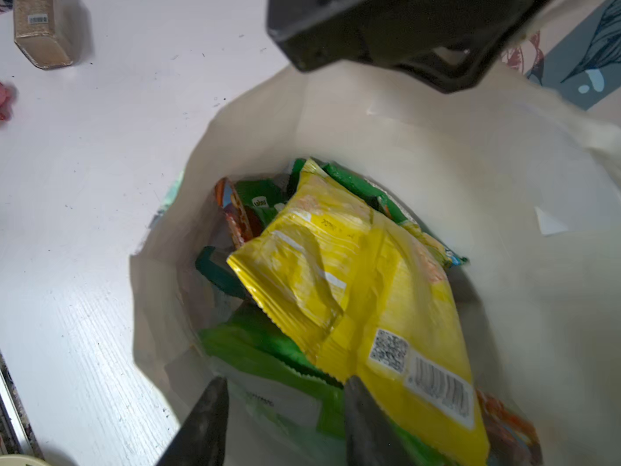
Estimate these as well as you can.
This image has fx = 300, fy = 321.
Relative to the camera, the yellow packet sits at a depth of 5.9 in.
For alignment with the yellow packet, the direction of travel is right.
